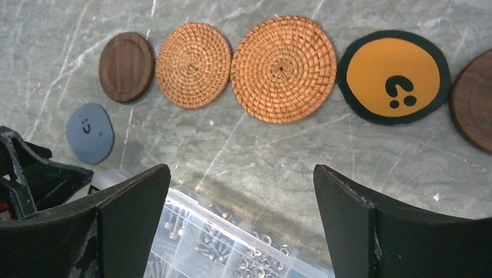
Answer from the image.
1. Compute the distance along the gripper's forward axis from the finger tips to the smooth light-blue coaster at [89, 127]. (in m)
0.153 m
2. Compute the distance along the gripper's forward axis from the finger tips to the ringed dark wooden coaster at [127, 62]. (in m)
0.196 m
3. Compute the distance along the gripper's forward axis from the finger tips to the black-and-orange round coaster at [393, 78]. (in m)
0.099 m
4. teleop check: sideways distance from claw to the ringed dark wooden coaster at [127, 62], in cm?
left by 15.2 cm
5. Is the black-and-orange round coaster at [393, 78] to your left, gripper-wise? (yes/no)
no
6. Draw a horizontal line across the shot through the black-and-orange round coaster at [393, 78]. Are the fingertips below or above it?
below
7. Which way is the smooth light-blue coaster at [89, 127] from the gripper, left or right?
left
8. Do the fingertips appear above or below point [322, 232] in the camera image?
above
